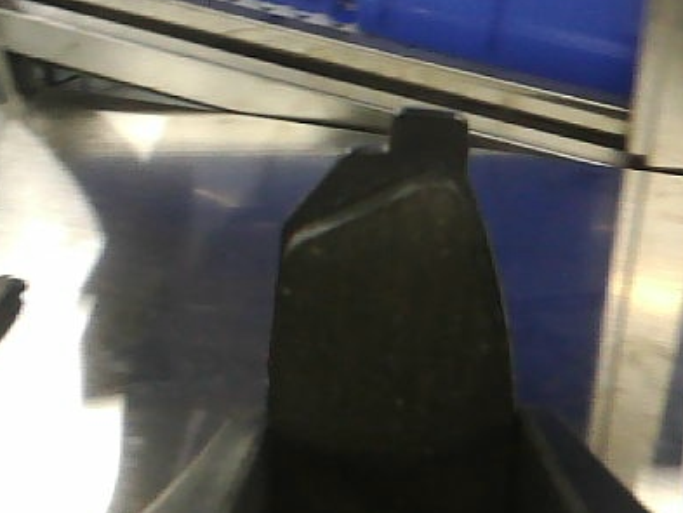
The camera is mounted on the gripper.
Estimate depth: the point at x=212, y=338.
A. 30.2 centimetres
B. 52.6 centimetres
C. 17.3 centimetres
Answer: B
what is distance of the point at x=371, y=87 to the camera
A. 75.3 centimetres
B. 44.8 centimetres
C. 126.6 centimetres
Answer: A
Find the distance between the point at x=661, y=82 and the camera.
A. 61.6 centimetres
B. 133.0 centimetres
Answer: A
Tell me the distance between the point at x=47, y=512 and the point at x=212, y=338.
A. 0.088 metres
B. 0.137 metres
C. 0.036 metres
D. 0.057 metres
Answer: B
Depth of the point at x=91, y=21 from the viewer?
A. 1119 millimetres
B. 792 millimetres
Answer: B
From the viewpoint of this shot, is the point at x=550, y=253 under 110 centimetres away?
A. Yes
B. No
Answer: A
